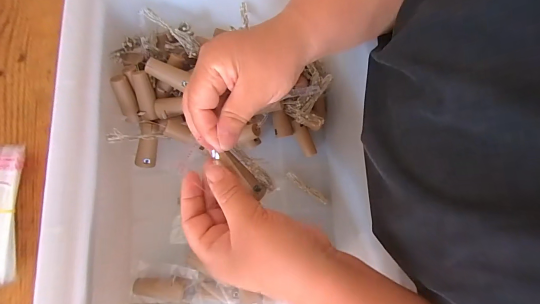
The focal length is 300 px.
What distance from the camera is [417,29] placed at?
0.198m

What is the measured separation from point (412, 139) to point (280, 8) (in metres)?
0.217

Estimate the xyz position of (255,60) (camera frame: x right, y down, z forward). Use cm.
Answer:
(-1.0, -6.6, 21.2)

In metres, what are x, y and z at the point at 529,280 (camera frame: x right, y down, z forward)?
(0.122, 0.061, 0.139)

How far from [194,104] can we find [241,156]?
58 mm

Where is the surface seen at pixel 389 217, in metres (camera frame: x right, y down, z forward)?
(0.087, 0.047, 0.215)

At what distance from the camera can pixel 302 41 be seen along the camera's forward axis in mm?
218

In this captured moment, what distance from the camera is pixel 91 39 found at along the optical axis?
28.0 cm

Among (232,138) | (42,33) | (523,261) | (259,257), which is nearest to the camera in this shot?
(523,261)

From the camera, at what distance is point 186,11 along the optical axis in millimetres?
322

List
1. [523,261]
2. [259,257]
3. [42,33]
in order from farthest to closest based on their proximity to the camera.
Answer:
[42,33], [259,257], [523,261]

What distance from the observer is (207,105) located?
0.219m

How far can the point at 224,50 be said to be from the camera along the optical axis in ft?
0.686

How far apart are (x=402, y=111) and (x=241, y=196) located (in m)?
0.130

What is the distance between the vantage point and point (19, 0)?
285mm

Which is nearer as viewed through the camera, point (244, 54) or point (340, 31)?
point (244, 54)

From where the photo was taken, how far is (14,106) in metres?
0.266

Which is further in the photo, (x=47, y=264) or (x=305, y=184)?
(x=305, y=184)

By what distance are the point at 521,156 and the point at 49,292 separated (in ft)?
0.998

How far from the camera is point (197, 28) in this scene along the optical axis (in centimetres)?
34.3

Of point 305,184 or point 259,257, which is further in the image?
point 305,184

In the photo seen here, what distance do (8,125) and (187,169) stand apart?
0.555 feet

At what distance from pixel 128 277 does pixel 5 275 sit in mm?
106
